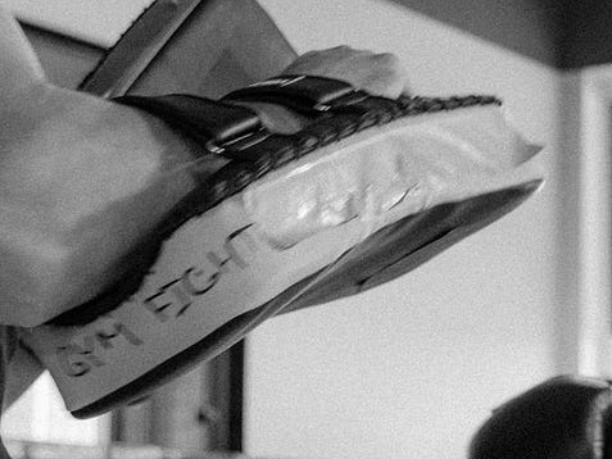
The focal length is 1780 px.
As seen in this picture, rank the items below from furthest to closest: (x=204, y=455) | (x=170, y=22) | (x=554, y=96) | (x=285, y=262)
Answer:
(x=554, y=96) → (x=204, y=455) → (x=170, y=22) → (x=285, y=262)

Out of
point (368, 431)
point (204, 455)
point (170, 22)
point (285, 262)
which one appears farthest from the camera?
point (368, 431)

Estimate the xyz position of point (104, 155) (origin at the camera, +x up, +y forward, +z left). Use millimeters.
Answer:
(23, 575, 63)

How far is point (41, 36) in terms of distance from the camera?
398 centimetres

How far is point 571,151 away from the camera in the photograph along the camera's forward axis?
572cm

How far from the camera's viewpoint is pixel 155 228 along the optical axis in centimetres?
59

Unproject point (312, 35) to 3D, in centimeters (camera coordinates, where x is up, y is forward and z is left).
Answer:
(51, 474, -2)

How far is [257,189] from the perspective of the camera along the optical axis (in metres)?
0.60

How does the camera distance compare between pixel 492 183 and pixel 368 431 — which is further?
pixel 368 431

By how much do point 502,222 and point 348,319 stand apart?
0.73 meters

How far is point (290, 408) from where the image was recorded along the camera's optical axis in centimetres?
457

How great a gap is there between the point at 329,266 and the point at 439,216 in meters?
0.06

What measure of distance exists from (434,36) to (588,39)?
0.78 meters

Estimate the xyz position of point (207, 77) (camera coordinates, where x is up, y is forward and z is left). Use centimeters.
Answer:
(7, 84, 5)

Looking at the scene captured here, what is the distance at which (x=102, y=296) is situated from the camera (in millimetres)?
607

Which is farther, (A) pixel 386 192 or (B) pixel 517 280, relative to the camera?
(B) pixel 517 280

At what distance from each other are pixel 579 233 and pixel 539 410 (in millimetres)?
3772

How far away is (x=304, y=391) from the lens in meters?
4.62

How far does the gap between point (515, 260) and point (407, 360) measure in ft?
2.14

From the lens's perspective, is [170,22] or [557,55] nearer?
[170,22]

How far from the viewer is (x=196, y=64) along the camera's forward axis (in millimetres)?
833

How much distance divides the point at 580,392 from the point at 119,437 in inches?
89.1

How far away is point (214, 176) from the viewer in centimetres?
60
